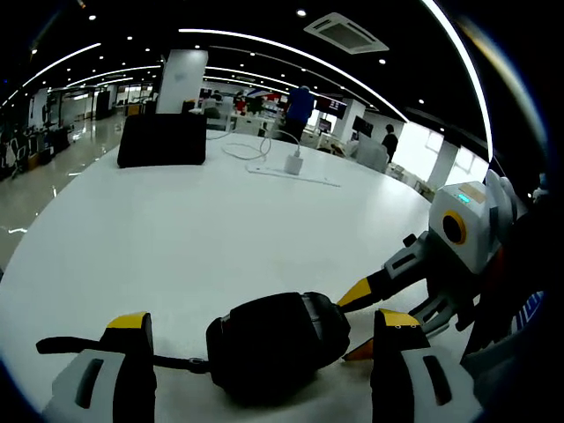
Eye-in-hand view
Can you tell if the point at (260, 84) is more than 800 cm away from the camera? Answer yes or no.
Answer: no
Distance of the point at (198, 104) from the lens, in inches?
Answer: 169.7 in
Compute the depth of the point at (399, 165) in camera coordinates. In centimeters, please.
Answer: 492.2 cm
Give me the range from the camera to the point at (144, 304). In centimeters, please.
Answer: 13.1 cm
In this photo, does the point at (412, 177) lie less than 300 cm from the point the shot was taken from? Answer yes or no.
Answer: no
